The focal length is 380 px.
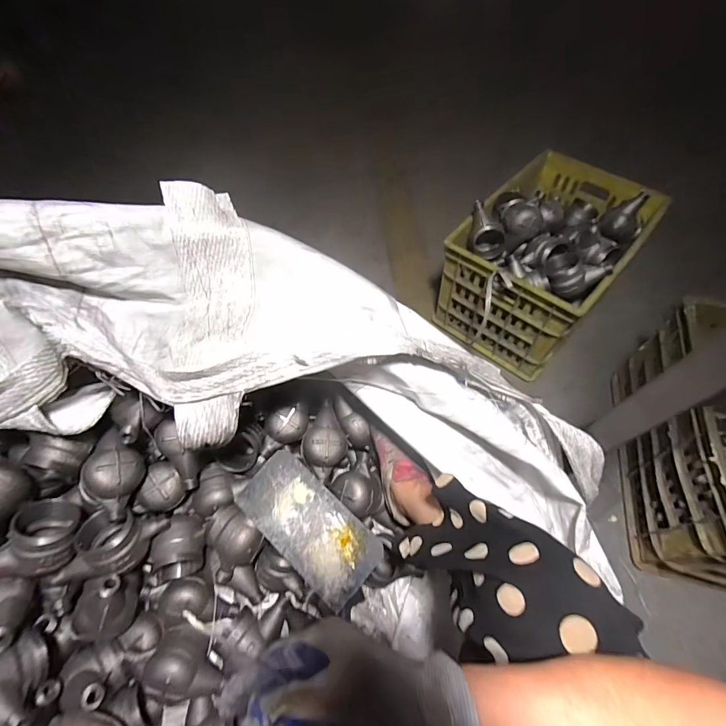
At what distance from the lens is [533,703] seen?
23.9 centimetres

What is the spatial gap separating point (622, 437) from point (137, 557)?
751mm

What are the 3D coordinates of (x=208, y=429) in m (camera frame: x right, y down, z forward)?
(-0.211, 0.091, 0.521)

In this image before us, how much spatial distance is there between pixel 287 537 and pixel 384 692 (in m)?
0.396

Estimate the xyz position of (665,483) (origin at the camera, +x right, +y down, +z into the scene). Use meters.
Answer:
(0.601, 0.239, 0.758)

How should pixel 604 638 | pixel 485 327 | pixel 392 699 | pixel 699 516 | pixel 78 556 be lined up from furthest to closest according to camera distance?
pixel 485 327
pixel 699 516
pixel 78 556
pixel 604 638
pixel 392 699

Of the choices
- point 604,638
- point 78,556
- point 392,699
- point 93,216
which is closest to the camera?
point 392,699

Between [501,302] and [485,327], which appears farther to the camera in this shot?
[485,327]

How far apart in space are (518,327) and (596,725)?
0.809 m

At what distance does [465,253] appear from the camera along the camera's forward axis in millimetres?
892

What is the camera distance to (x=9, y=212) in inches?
16.73

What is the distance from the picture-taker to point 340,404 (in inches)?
29.43

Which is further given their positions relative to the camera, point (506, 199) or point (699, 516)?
point (506, 199)

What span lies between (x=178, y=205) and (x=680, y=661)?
3.857 feet

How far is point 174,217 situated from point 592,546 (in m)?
0.798

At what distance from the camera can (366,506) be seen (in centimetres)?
66.1

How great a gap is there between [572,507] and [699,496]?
0.867 ft

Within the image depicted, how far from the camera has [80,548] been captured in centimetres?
56.6

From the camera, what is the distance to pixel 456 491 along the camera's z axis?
46.1 centimetres

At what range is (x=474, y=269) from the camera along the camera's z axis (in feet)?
2.970

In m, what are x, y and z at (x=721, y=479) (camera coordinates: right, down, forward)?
(0.573, 0.186, 0.611)

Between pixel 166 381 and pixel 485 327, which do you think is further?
pixel 485 327

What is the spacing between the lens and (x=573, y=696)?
0.241 m
